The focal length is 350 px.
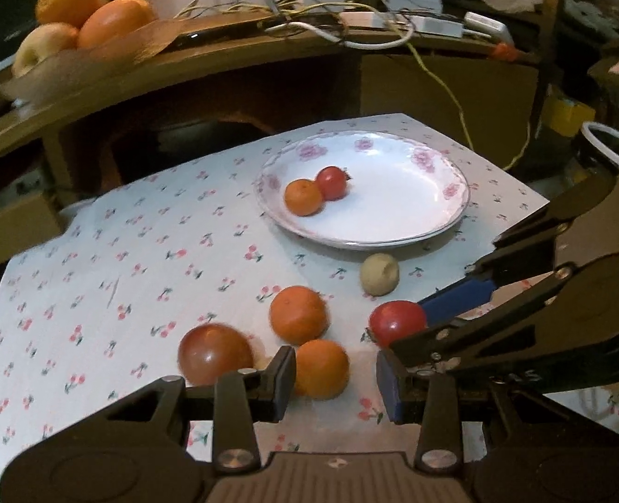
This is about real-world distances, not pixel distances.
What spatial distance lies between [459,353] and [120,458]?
122mm

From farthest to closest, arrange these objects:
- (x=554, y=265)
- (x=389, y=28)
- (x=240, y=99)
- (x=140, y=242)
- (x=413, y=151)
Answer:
(x=389, y=28) > (x=240, y=99) > (x=413, y=151) > (x=140, y=242) > (x=554, y=265)

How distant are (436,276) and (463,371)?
0.143m

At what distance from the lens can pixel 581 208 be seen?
12.5cm

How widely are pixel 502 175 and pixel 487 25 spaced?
496 millimetres

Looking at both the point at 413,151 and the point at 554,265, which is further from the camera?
the point at 413,151

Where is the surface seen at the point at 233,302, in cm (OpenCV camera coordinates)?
(-5.4, 3.5, 24.0)

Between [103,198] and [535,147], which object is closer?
[103,198]

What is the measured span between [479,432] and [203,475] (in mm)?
162

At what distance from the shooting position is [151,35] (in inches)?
10.72

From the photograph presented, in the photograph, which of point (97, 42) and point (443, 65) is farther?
point (443, 65)

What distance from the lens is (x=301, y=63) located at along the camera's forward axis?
51.9cm

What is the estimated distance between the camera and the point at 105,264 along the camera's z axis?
10.80 inches

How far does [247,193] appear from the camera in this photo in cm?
34.1

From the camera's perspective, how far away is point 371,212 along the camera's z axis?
0.975ft

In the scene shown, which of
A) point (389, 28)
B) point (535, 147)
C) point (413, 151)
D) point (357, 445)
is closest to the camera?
point (357, 445)

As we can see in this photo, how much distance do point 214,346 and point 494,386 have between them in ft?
0.440

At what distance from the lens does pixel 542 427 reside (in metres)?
0.057

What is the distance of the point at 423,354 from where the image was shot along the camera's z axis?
14.7 cm

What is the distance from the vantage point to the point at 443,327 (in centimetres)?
14.6

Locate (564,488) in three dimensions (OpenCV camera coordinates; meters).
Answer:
(0.044, 0.041, 0.037)

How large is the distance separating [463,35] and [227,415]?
0.805 metres

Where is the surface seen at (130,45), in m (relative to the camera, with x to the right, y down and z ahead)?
(-0.180, -0.205, 0.266)
